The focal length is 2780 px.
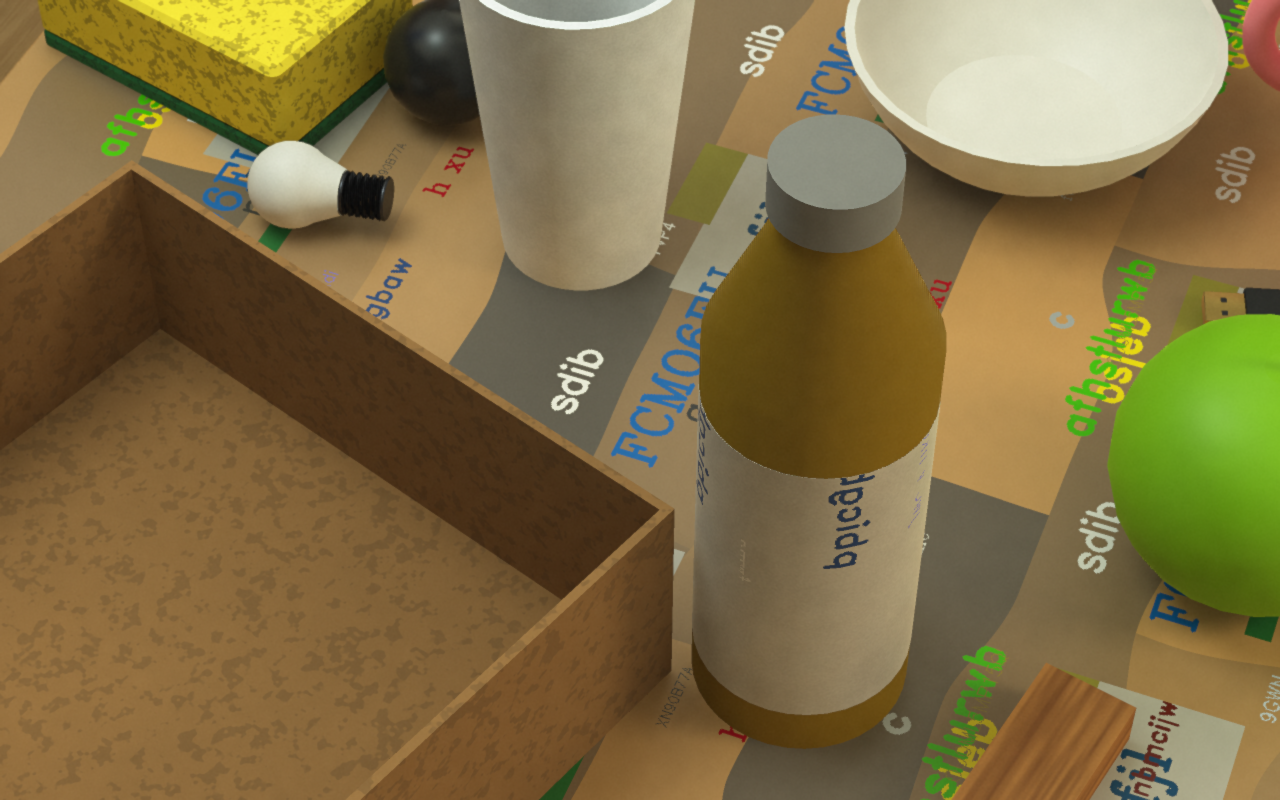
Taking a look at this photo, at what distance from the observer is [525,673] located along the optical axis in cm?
66.1

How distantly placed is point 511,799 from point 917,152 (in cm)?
25.1

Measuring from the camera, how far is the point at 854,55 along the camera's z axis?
2.747 ft

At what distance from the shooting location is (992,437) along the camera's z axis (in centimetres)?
78.7

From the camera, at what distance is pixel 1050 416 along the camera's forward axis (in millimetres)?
792

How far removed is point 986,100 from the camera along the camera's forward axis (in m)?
0.876

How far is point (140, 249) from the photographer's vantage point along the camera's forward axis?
2.571ft

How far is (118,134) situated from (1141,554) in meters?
0.349

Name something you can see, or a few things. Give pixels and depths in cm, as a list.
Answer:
- bottle (815, 447): 62.8 cm
- bowl (1038, 84): 88.1 cm

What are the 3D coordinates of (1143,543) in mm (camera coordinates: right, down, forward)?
(131, 37, 722)

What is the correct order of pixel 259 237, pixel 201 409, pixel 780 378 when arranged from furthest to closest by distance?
pixel 259 237
pixel 201 409
pixel 780 378

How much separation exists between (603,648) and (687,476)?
9.8 cm

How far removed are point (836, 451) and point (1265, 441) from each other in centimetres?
12.9

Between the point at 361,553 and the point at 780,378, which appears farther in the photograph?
the point at 361,553

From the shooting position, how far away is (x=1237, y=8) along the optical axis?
0.912m

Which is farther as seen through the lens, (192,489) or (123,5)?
(123,5)

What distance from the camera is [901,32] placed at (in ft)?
2.872

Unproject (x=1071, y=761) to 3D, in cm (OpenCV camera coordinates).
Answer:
(10.8, 9.0, 69.6)
